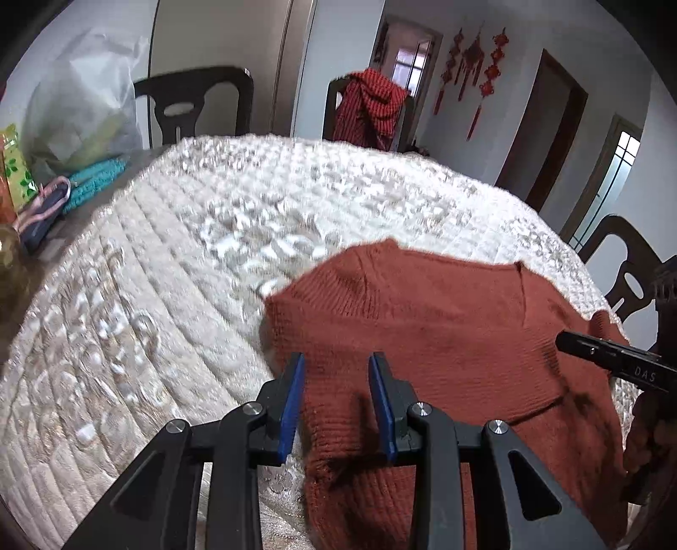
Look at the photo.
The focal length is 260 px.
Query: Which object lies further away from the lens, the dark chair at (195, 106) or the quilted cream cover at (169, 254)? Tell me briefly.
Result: The dark chair, it's more distant.
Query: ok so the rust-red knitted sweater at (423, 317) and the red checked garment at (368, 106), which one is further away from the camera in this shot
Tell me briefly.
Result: The red checked garment is the more distant one.
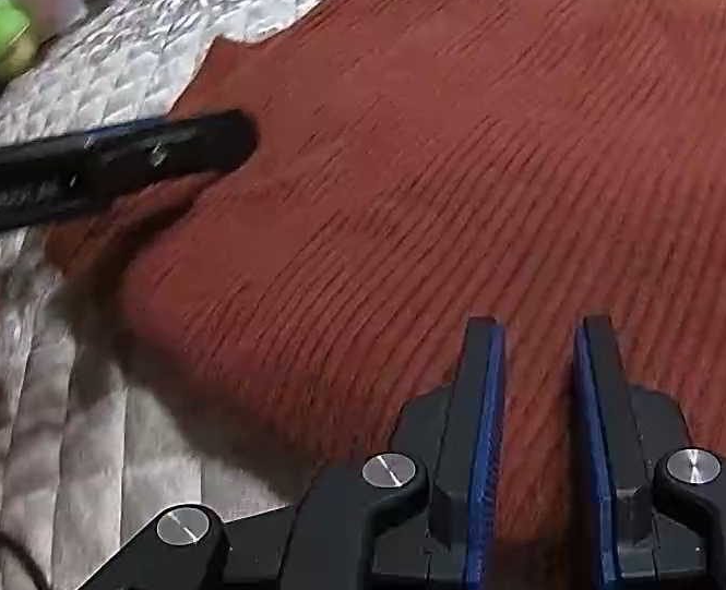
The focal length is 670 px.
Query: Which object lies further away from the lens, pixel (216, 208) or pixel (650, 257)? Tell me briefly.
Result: Pixel (216, 208), it's more distant.
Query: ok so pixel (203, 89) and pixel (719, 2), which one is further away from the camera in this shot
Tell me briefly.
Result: Pixel (203, 89) is the more distant one.
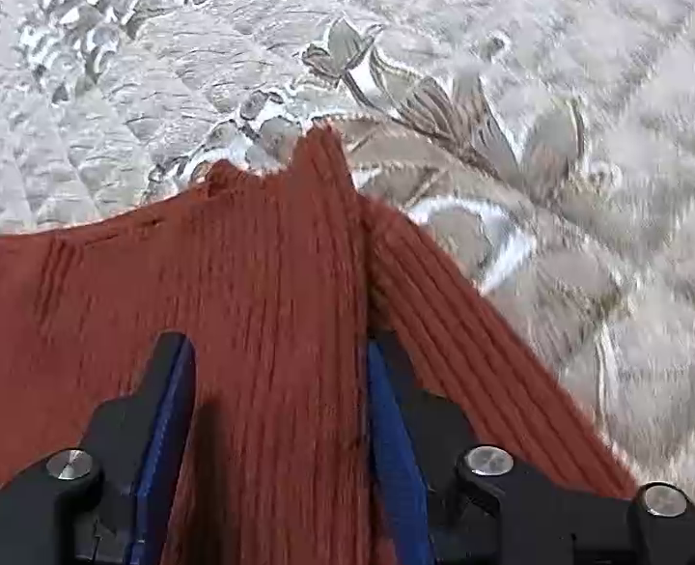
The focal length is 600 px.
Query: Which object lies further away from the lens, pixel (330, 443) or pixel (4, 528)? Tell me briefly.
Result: Pixel (330, 443), it's more distant.
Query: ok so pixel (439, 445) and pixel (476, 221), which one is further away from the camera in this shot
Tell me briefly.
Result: Pixel (476, 221) is the more distant one.
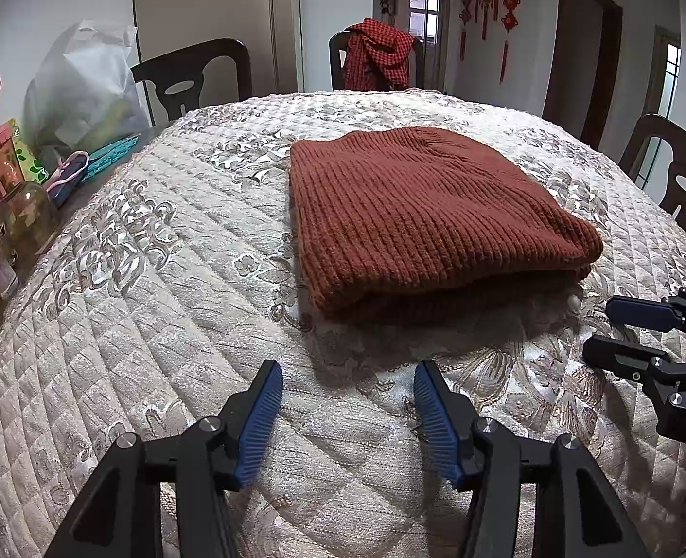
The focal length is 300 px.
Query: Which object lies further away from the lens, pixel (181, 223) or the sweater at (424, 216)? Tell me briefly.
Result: Pixel (181, 223), it's more distant.
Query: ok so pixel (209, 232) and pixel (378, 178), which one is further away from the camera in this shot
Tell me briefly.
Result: Pixel (209, 232) is the more distant one.
